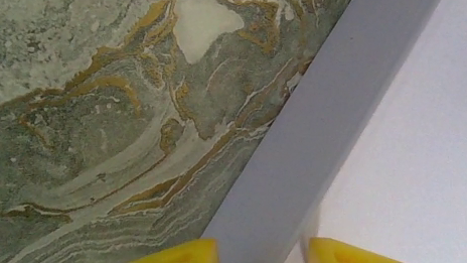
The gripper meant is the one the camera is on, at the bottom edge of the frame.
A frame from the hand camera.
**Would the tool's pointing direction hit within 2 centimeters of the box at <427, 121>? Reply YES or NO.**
NO

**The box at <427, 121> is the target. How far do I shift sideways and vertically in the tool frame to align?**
44 millimeters to the right and 24 millimeters up

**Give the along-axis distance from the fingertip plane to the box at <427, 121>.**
25 millimeters

